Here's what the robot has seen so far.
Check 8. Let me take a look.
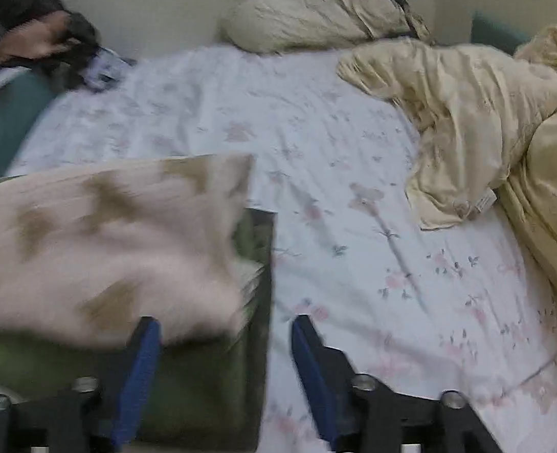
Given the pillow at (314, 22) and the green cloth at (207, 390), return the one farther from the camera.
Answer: the pillow
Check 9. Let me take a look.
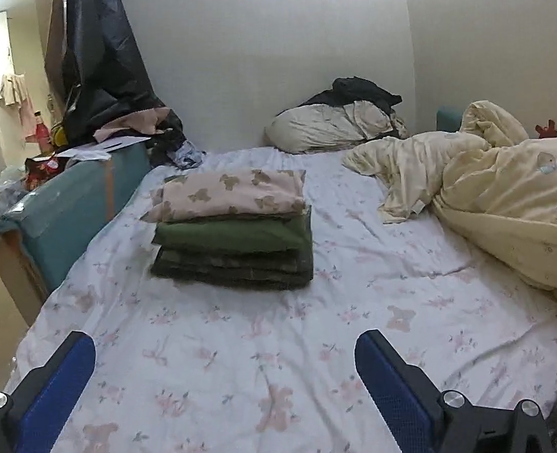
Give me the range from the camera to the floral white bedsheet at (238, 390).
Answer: 39.6 cm
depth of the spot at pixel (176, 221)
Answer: 57.5 cm
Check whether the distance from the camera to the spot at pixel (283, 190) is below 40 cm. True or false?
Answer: false
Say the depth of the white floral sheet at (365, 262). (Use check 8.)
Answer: 35.2 cm
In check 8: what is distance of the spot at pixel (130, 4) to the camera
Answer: 82.4 cm
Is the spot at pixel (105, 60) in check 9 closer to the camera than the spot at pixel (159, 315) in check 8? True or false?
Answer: false
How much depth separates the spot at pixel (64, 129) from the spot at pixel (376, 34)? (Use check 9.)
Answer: 49.3 cm
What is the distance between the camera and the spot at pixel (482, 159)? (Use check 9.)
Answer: 61.3 cm
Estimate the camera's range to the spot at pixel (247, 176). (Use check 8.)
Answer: 21.4 cm
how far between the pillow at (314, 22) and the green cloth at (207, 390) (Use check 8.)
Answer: 102.2 cm
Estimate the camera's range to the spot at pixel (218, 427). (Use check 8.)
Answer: 16.9 cm
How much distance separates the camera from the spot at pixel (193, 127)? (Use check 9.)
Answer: 155.8 cm
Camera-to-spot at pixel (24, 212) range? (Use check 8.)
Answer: 17.5 cm
